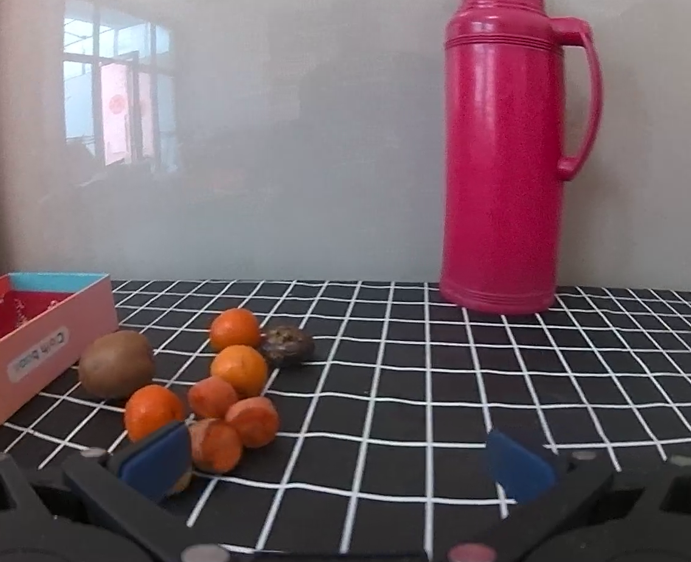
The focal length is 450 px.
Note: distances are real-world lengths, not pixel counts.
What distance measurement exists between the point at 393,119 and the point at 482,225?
0.592ft

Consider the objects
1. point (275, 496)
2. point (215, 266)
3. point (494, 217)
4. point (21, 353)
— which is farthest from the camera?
point (215, 266)

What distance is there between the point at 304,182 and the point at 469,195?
215 millimetres

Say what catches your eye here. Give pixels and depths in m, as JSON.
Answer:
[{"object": "checked tablecloth", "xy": [473, 368], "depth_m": 0.349}, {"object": "glossy pink plastic thermos", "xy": [509, 148], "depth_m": 0.415}, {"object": "tangerines", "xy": [238, 369], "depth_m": 0.292}]

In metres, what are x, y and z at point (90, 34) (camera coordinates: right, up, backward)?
(-0.380, 0.383, -0.533)

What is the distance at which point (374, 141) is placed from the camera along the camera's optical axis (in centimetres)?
54.0

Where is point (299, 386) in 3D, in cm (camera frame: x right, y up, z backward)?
(-3.4, -7.8, -32.9)

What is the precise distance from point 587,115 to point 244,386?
50.6 centimetres

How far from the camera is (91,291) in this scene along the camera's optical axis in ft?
1.248

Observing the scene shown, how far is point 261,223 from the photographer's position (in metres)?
0.587

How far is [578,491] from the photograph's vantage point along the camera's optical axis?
0.067m

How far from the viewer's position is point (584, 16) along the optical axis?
45.2 cm

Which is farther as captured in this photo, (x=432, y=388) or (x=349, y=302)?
(x=349, y=302)

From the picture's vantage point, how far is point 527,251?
1.437 feet

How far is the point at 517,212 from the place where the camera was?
1.409 feet

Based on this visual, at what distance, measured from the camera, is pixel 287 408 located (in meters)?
0.303

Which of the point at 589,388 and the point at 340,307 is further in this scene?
the point at 340,307

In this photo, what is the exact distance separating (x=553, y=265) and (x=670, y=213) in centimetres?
24.3
